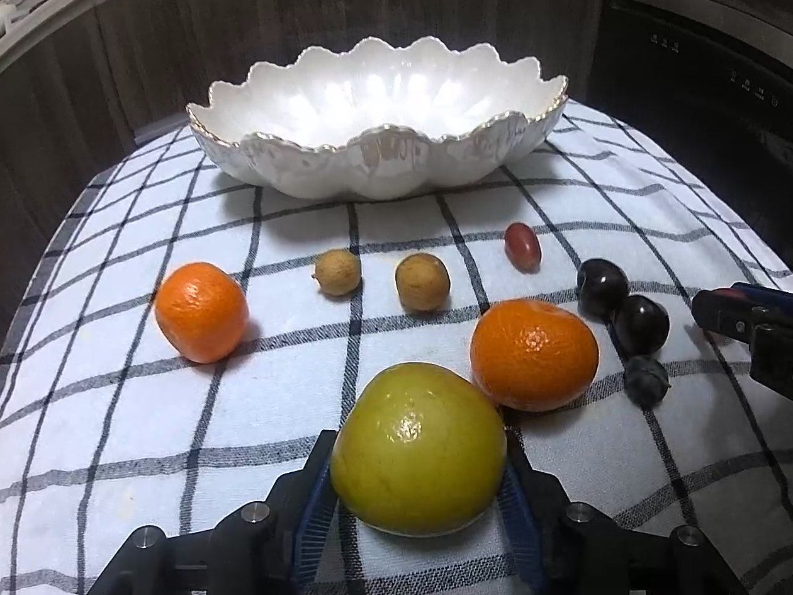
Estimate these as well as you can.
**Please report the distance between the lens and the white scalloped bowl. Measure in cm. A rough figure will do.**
approximately 31 centimetres

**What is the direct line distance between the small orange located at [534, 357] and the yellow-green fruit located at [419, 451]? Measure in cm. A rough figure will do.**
approximately 5 centimetres

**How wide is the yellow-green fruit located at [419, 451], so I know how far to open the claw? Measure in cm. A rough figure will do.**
approximately 4 centimetres

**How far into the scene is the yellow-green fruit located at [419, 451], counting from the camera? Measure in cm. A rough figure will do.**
approximately 8 centimetres

